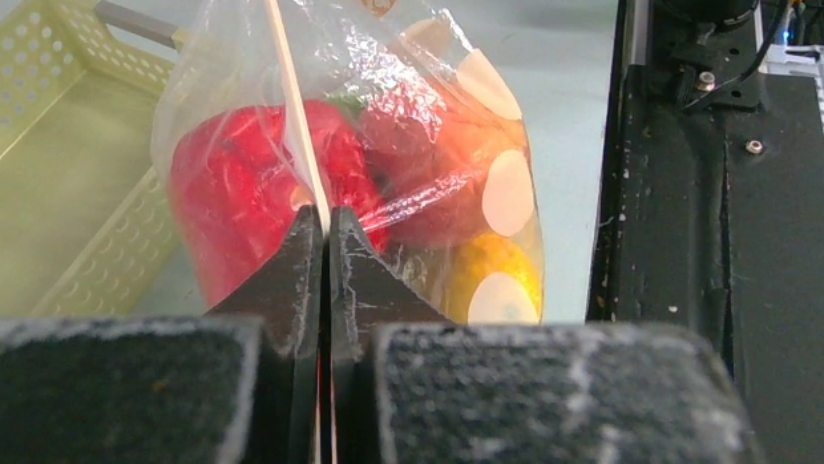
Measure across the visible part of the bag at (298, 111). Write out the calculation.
Real span ≈ 12.7 cm
Edges: (159, 103), (523, 124)
Span in pixels = √((523 − 159)² + (124 − 103)²) = 365 px
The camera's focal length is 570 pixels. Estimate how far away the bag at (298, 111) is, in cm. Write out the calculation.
Depth = focal length × real span ÷ span in pixels = 570 × 12.7 ÷ 365 = 19.8 cm
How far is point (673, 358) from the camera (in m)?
0.033
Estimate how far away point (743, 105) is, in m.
0.386
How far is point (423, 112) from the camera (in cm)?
19.3
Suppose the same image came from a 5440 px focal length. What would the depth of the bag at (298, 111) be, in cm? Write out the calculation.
Depth = focal length × real span ÷ span in pixels = 5440 × 12.7 ÷ 365 = 189.3 cm
